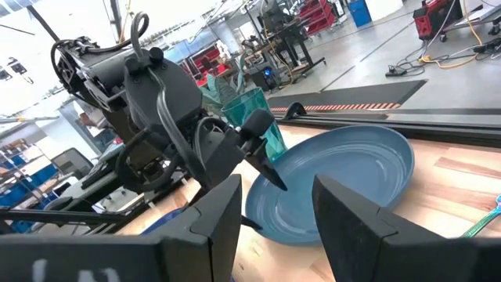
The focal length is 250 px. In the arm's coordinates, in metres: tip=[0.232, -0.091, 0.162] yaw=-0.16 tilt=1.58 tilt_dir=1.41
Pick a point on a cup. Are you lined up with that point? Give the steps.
Cup: at (237, 110)
Spot straight below the gripper: below the picture
Error right in the picture ≈ -0.063 m
Error up in the picture ≈ 0.380 m
Picture right, in the arm's axes = (cos(yaw), sin(yaw)) = (cos(-0.16), sin(-0.16)) = (0.987, -0.159)
Picture up, in the arm's axes = (-sin(yaw), cos(yaw)) = (0.159, 0.987)
Move = error right × picture right + error up × picture up = -0.063 × (0.987, -0.159) + 0.380 × (0.159, 0.987) = (-0.002, 0.385) m
Target = tip + move = (0.232, -0.091) + (-0.002, 0.385) = (0.230, 0.294) m
Distance to move = √((-0.002)² + 0.385²) = 0.385 m
Lined up (within 0.02 m)? 0.385 ≥ 0.02, so no
